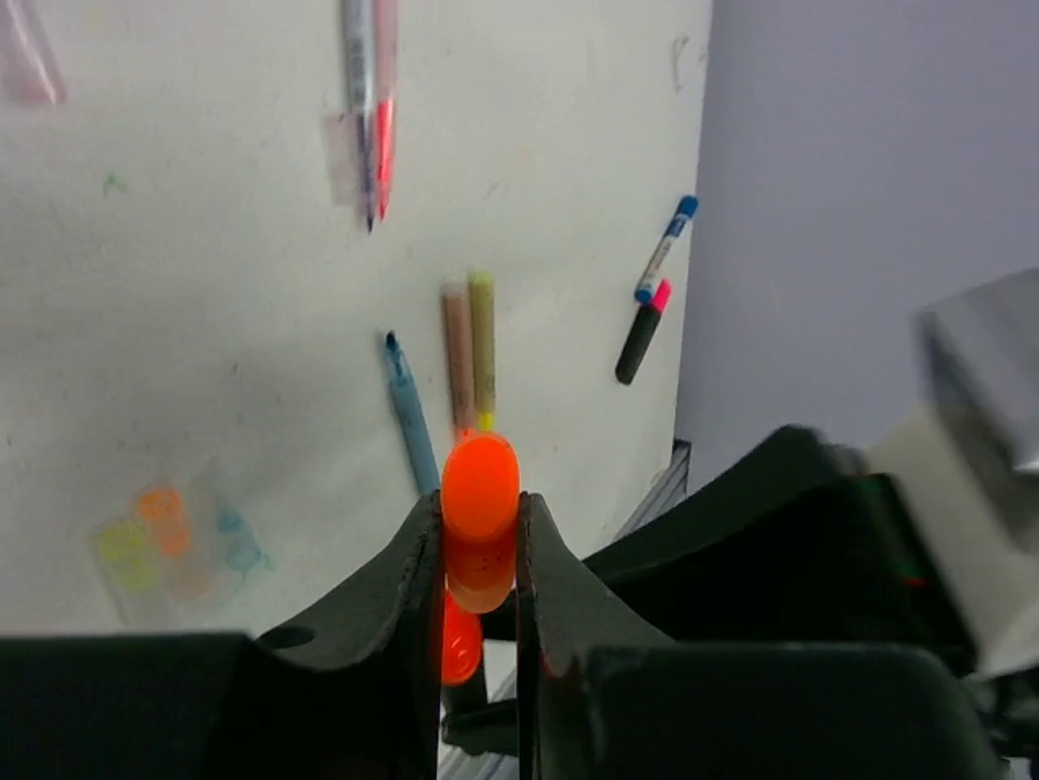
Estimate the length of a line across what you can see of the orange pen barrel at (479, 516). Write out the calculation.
True span ≈ 3.9 cm
Edges: (479, 433), (479, 613)
Span in the image = 613 − 433 = 180 px
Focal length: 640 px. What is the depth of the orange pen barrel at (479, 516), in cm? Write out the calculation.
Distance from the camera = focal length × true span ÷ span in the image = 640 × 3.9 ÷ 180 = 13.9 cm
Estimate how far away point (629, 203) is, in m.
0.507
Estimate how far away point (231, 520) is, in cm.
23.6
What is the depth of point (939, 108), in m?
0.573
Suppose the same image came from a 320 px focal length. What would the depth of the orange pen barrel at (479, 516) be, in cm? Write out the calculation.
Distance from the camera = focal length × true span ÷ span in the image = 320 × 3.9 ÷ 180 = 6.9 cm
